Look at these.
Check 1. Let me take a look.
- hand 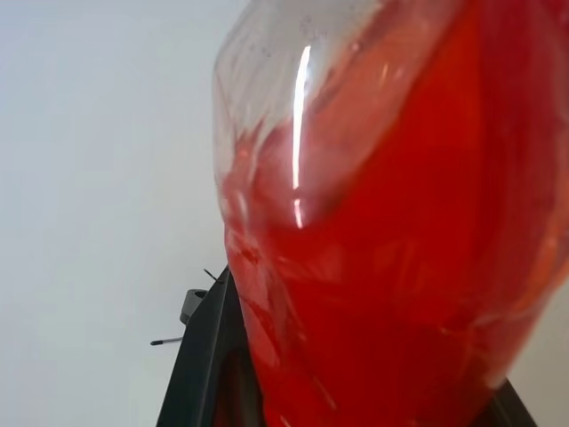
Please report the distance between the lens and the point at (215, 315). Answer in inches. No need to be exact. 3
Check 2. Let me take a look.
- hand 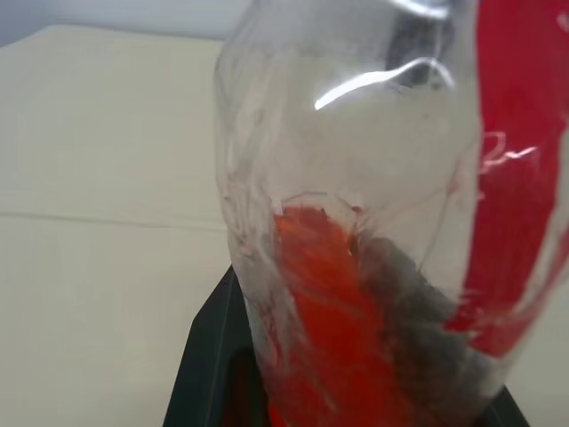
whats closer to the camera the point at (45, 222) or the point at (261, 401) point at (261, 401)
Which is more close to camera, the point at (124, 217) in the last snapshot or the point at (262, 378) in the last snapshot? point at (262, 378) in the last snapshot
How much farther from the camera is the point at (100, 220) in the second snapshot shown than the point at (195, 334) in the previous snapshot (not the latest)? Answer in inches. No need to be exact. 5
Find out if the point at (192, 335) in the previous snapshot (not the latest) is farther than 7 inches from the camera no
